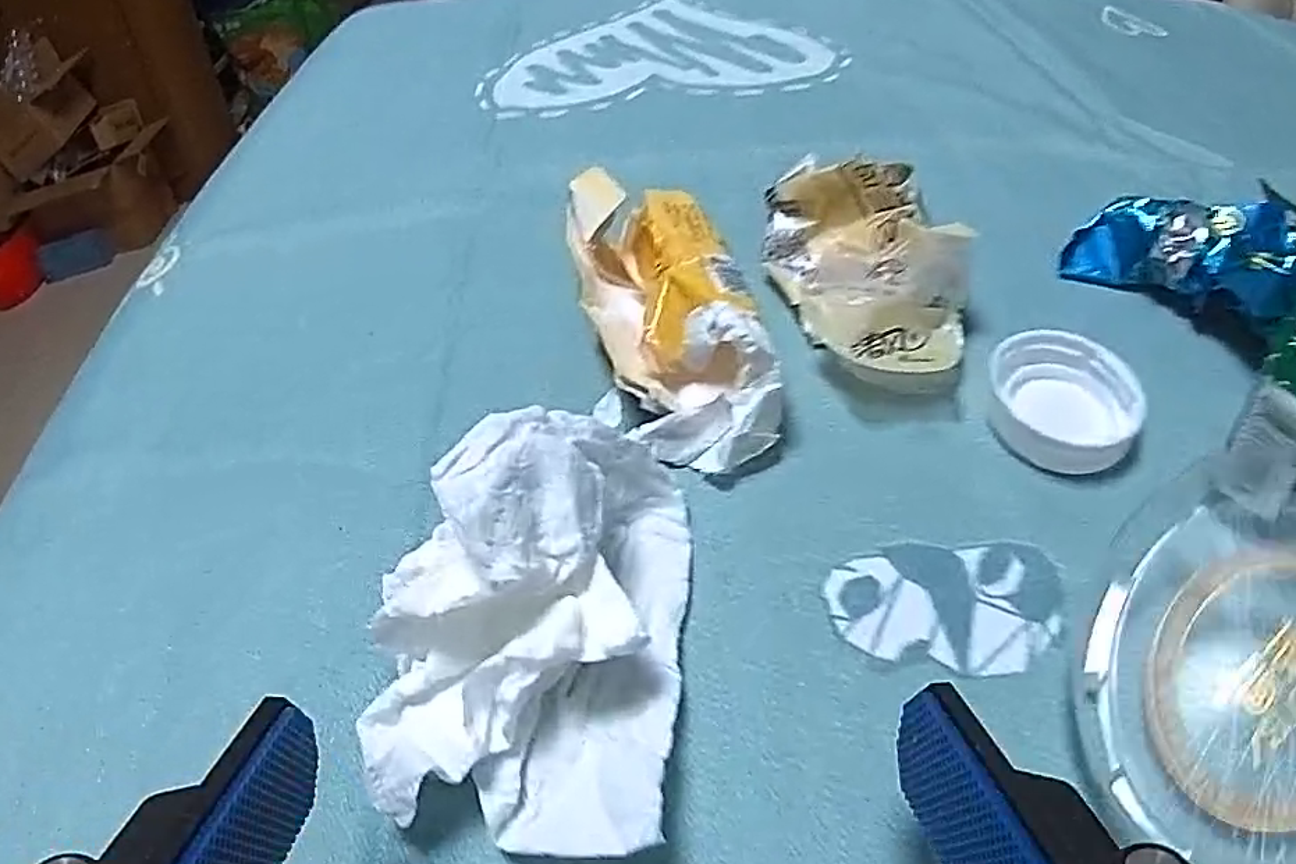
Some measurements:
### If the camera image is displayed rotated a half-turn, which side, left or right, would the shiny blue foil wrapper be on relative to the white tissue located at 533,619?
left

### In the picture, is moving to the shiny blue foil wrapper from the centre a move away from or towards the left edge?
away from

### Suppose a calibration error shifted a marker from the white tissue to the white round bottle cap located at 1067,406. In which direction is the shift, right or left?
right

